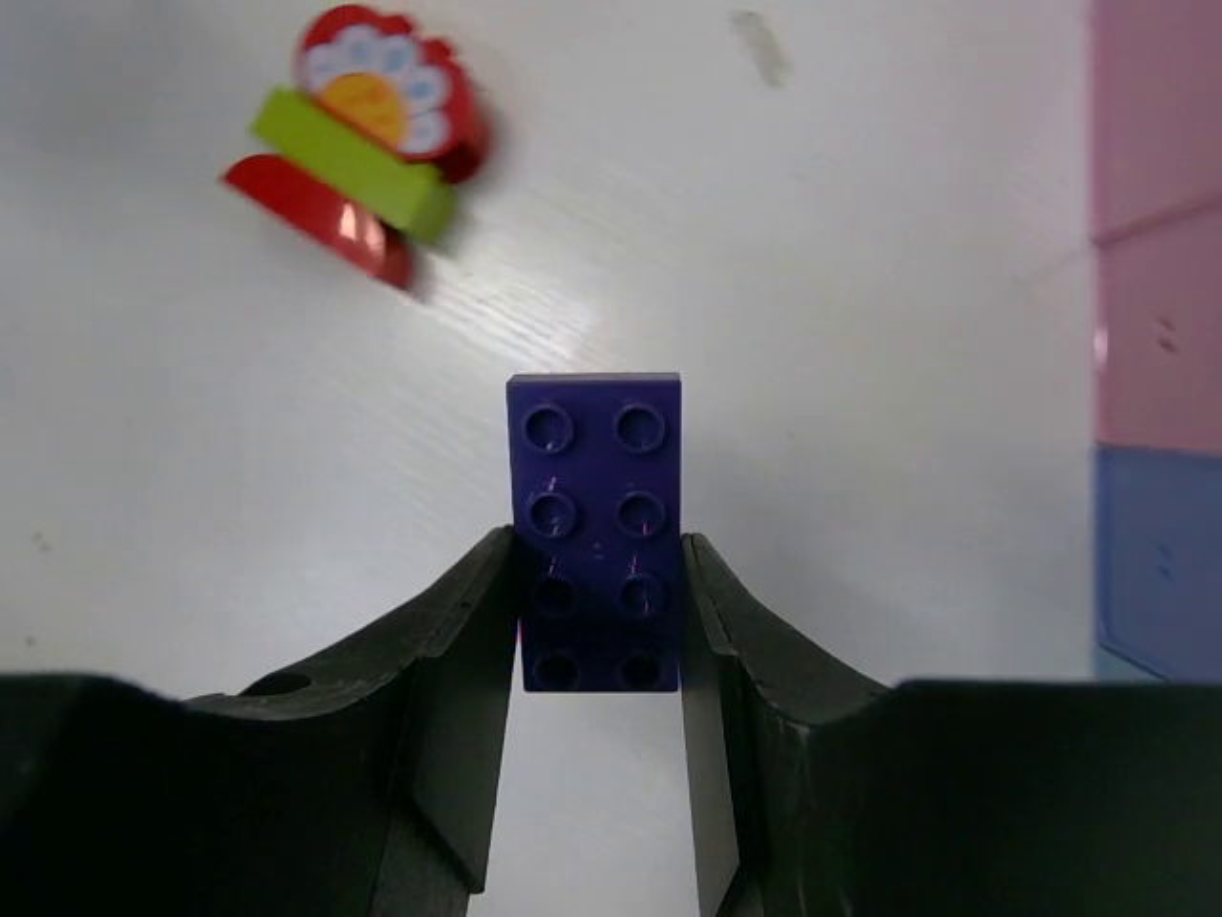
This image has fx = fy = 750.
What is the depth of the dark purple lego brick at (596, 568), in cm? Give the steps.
Real size ≈ 6.0 cm
Endpoints: (593, 377), (599, 691)
Apparent size = √((599 − 593)² + (691 − 377)²) = 314 px
Depth = focal length × real size / apparent size = 750 × 6.0 / 314 = 14.3 cm
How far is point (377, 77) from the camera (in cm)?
24.7
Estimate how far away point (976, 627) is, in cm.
28.2
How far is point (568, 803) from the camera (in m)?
0.291
